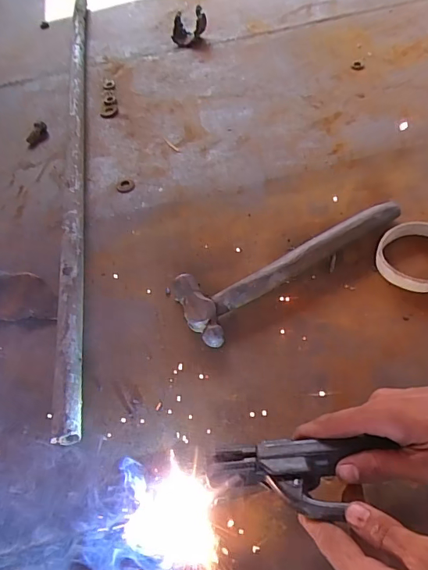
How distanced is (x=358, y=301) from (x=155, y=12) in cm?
80.5

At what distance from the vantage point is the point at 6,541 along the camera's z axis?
0.362 meters

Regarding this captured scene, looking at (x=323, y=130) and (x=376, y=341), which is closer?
(x=376, y=341)

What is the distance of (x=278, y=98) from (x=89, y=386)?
529mm

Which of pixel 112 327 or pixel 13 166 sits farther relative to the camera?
pixel 13 166

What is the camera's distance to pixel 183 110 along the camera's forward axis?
0.705 metres

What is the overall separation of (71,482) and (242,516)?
15.3 centimetres

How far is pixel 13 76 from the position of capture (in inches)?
33.32

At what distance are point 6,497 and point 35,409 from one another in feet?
0.267

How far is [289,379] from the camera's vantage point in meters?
0.432

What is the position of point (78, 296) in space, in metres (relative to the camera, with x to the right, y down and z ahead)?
(-0.151, 0.013, 0.485)

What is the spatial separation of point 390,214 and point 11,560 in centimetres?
51.0

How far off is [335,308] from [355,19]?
0.659m

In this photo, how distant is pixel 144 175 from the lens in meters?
0.622

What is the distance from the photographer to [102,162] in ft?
2.121

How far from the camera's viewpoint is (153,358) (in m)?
0.458

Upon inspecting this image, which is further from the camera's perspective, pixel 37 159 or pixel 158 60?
pixel 158 60

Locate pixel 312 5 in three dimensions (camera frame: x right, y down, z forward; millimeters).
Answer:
(196, -560, 871)

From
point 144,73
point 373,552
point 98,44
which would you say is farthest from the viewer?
point 98,44

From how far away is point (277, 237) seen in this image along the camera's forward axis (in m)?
0.542

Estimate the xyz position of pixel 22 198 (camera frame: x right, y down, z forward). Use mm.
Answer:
(-272, -122, 618)

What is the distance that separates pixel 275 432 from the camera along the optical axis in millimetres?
396

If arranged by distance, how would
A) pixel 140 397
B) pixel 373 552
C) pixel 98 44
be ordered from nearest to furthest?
pixel 373 552
pixel 140 397
pixel 98 44
